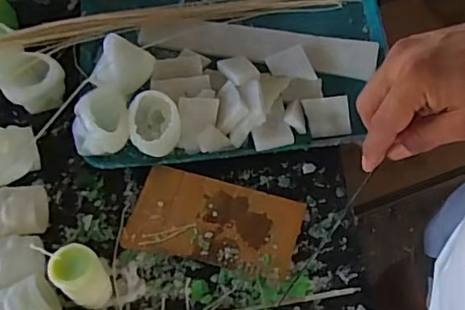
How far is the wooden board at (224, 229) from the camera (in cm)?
68.8
